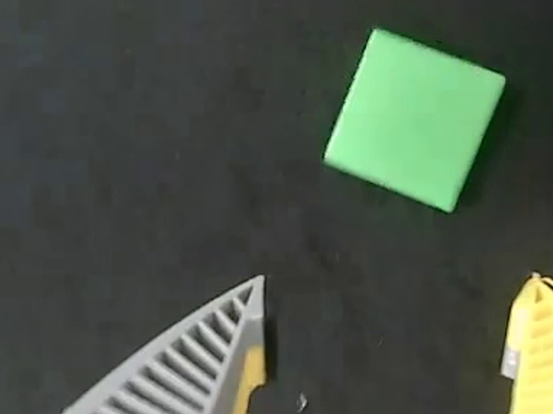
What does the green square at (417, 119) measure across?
3.4 cm

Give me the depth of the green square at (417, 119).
16.0 cm

